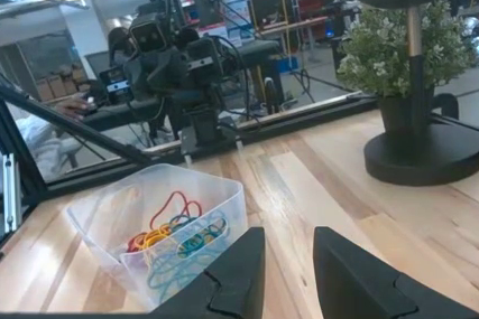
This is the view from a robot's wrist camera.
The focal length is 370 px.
Q1. How far forward, along the gripper's axis, is the small potted plant at (374, 73) from the tips of the jaws in centimeters?
A1. 42.0

Q2. left/right + up/down from the gripper's centerline to the small potted plant at (374, 73)
Measure in centimeters. Use signs: + is right and up.
A2. 15.1, 1.7

